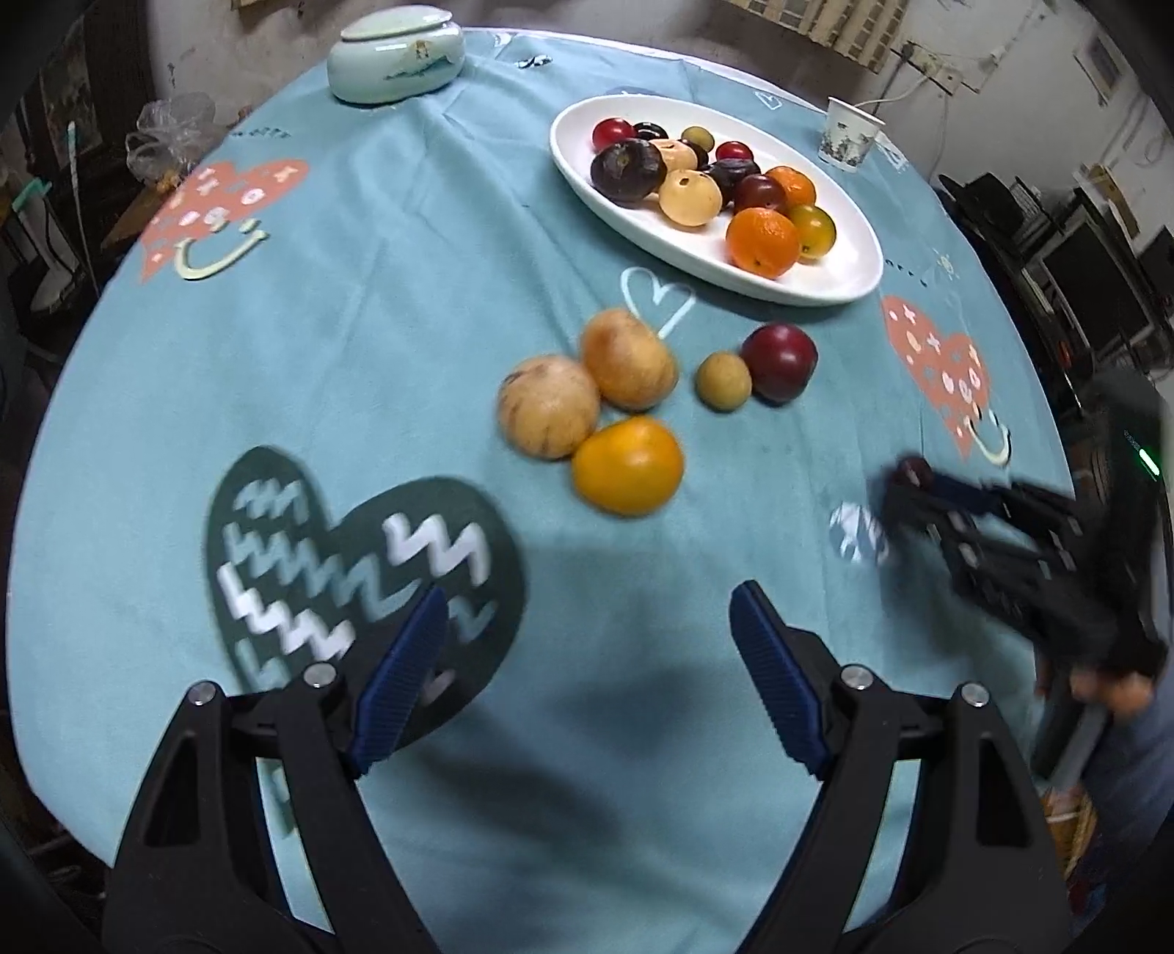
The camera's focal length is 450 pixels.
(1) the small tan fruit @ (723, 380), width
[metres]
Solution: 0.028 m
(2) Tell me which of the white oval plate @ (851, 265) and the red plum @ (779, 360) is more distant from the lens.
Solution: the white oval plate
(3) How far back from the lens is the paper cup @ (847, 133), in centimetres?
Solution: 33.9 cm
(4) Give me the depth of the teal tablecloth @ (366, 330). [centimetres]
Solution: 18.9 cm
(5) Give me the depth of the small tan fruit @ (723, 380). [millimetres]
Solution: 197 mm
